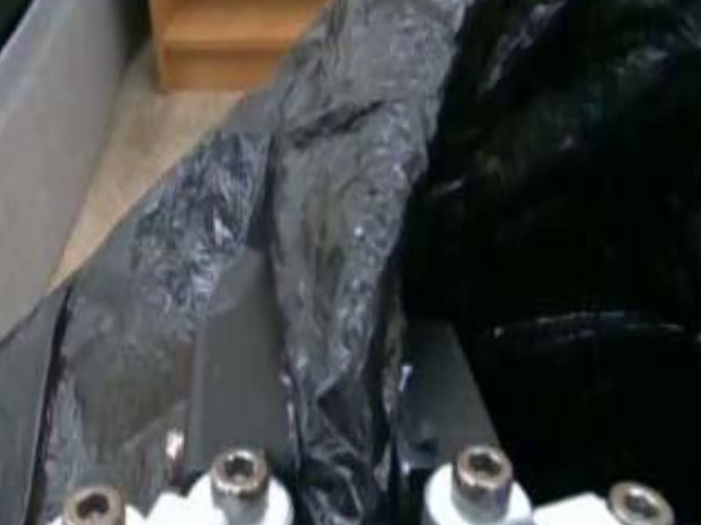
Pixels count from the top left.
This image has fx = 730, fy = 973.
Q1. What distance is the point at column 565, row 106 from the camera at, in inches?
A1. The camera is 6.8 in from the point at column 565, row 106.

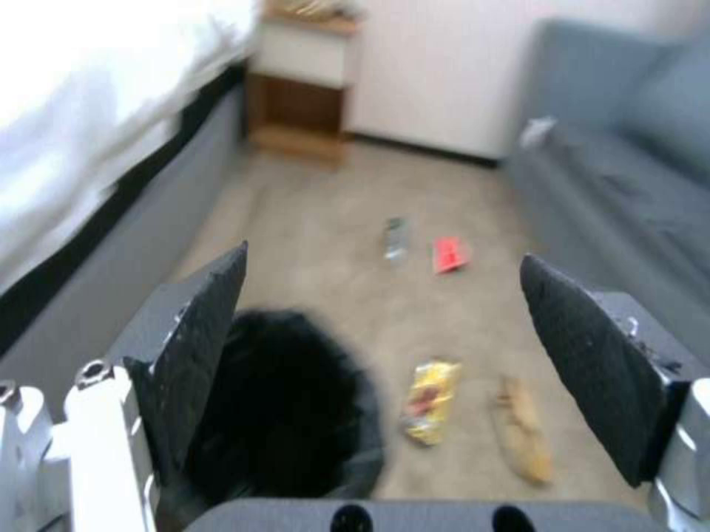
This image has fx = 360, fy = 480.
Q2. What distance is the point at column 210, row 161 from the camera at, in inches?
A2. The camera is 46.9 in from the point at column 210, row 161.

